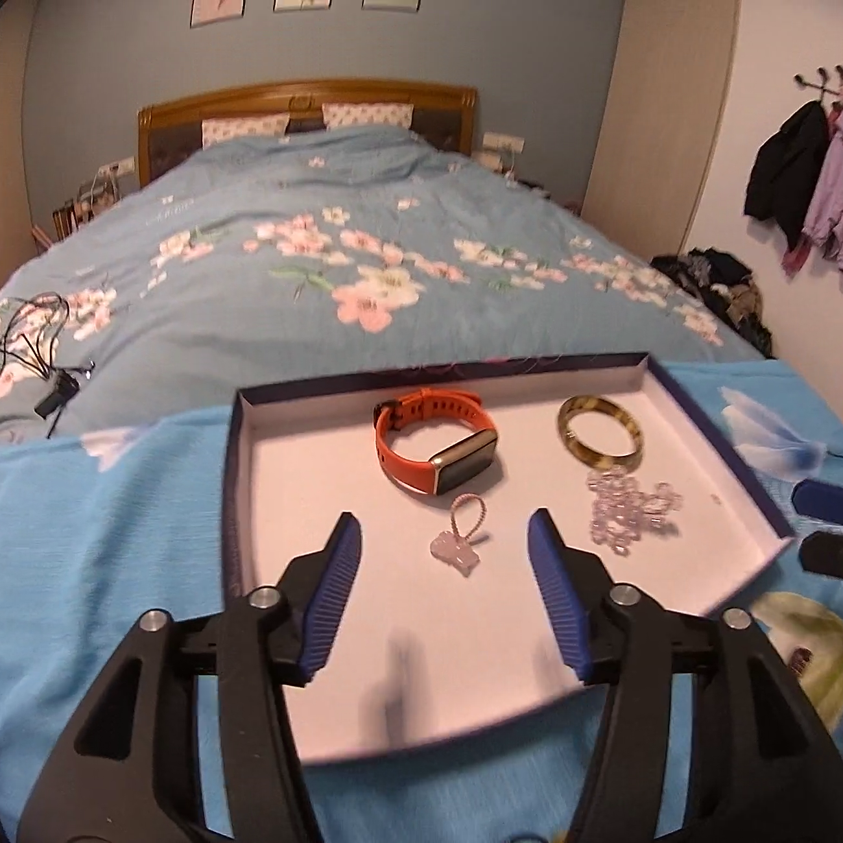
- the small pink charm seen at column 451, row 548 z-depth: 0.182 metres
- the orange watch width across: 0.067 metres
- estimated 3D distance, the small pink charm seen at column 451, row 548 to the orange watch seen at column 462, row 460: 0.044 metres
